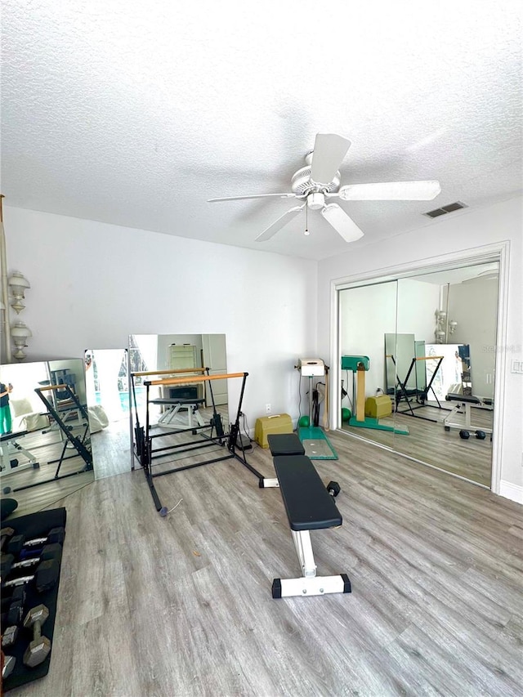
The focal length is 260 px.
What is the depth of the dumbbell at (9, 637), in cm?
122.4
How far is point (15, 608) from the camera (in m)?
1.338
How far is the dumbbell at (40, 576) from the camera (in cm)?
150.0
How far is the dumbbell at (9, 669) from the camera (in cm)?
112.3
